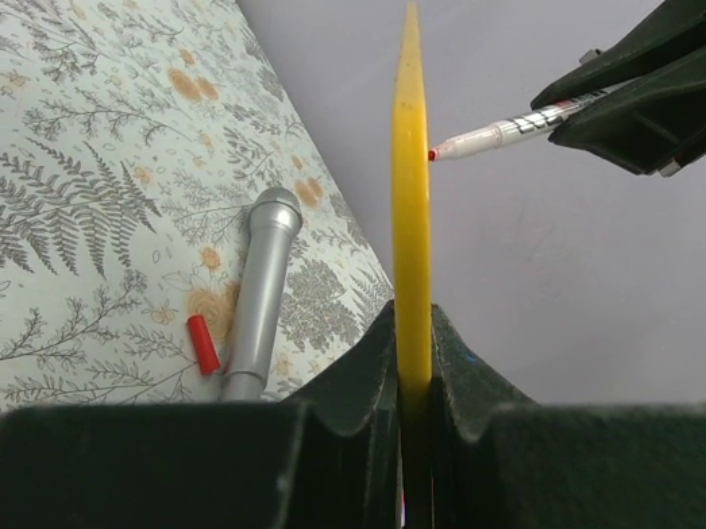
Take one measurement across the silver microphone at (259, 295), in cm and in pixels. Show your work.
Actual size ≈ 3.3 cm
Opposite edges: (239, 292), (281, 299)
Apparent size = √((281 − 239)² + (299 − 292)²) = 43 px
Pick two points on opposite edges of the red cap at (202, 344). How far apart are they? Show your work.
Actual size ≈ 4.2 cm
Opposite edges: (192, 316), (212, 372)
Apparent size = √((212 − 192)² + (372 − 316)²) = 59 px
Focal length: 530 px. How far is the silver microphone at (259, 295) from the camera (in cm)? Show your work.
Depth = focal length × actual size / apparent size = 530 × 3.3 / 43 = 40.7 cm
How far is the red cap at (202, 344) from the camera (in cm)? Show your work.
Depth = focal length × actual size / apparent size = 530 × 4.2 / 59 = 37.7 cm
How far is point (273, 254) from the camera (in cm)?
44.8
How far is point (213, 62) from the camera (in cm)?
61.1
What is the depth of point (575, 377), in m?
0.733
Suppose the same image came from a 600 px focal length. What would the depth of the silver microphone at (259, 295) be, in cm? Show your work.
Depth = focal length × actual size / apparent size = 600 × 3.3 / 43 = 46.0 cm
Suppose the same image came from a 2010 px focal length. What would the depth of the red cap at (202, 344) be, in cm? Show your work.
Depth = focal length × actual size / apparent size = 2010 × 4.2 / 59 = 143.1 cm
